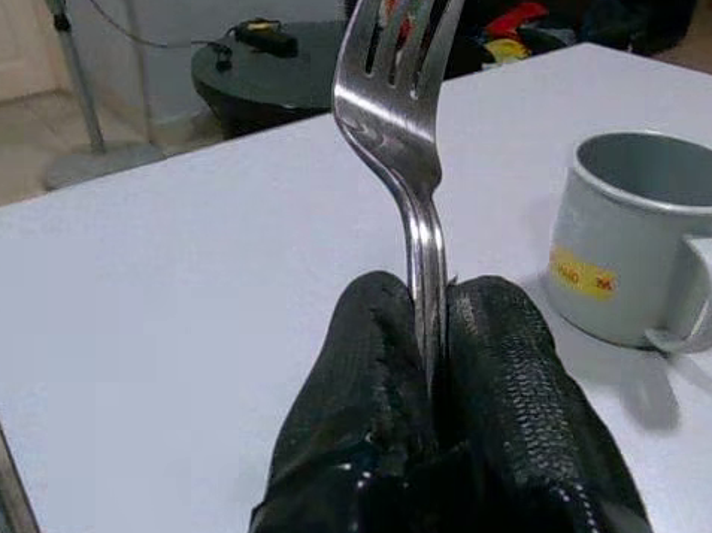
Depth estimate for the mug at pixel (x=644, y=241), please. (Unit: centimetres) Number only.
26.1

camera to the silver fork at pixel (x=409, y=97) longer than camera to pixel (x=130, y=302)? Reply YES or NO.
NO

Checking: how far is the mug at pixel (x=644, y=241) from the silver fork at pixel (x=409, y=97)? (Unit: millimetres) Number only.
181

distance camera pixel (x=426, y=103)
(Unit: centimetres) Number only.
12.7

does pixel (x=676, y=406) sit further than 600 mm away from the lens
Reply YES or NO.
NO

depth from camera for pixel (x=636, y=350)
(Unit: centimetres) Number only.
30.1

